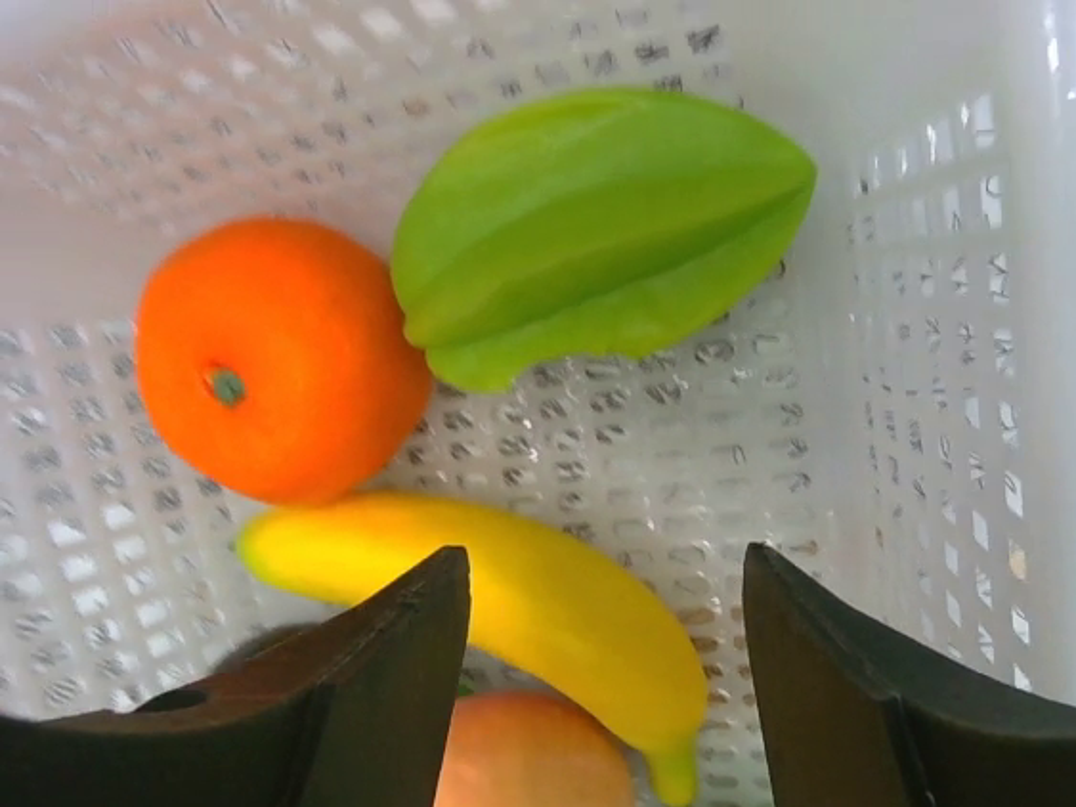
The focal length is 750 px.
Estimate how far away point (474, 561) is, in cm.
19.1
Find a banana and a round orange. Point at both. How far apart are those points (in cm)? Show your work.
Banana: pixel (562, 612), depth ~ 18.9 cm
Round orange: pixel (281, 377), depth ~ 17.4 cm
Gap in the image plane ~ 8.6 cm
Depth gap = 18.9 - 17.4 = 1.5 cm
Distance = sqrt(gap in the image plane**2 + depth gap**2) = sqrt(8.6**2 + 1.5**2) = 8.7 cm
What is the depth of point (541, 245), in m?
0.154
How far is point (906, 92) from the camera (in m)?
0.164
